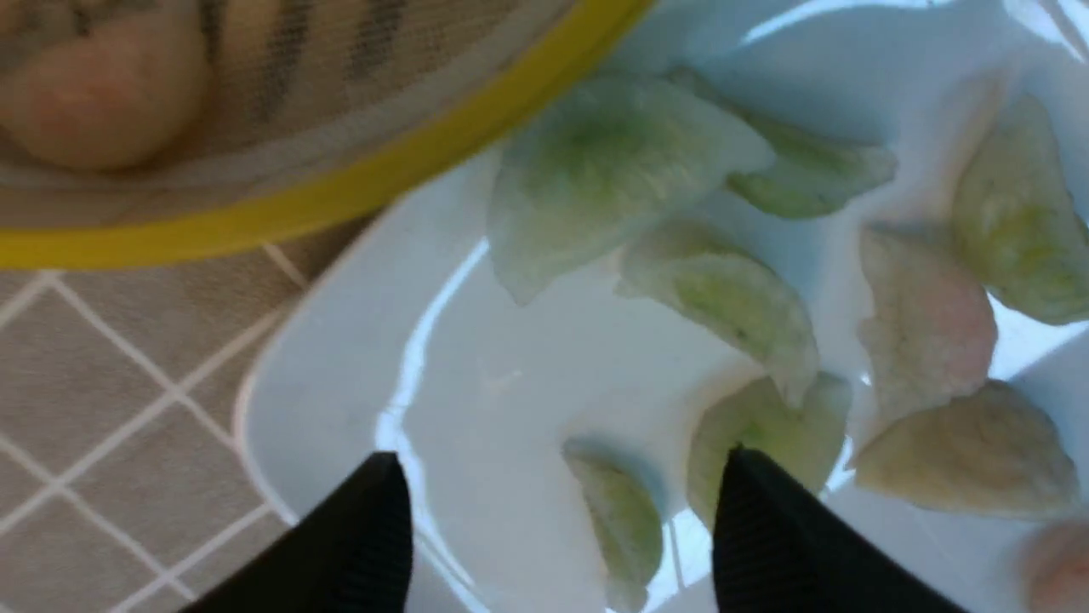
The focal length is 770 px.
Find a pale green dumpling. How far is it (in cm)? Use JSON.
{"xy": [625, 154], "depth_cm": 16.1}
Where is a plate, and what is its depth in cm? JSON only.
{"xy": [410, 367], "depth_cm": 19.0}
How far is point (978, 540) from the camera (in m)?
0.22
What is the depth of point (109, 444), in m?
0.20
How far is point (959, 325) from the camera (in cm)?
19.5
